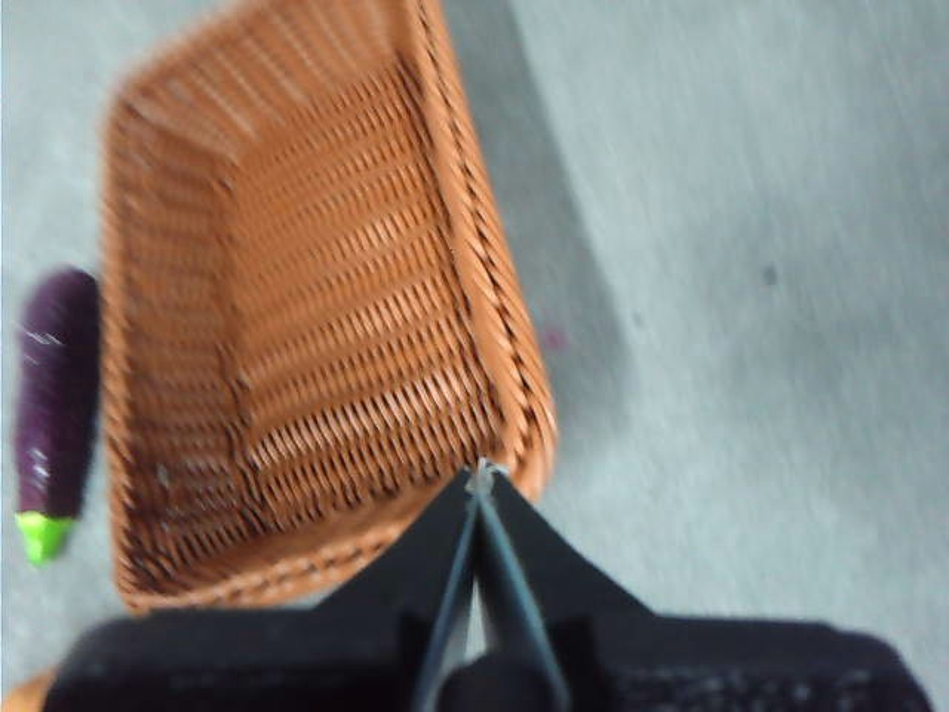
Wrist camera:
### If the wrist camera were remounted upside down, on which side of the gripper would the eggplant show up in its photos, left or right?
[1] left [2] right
2

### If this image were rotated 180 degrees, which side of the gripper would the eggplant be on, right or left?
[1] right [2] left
1

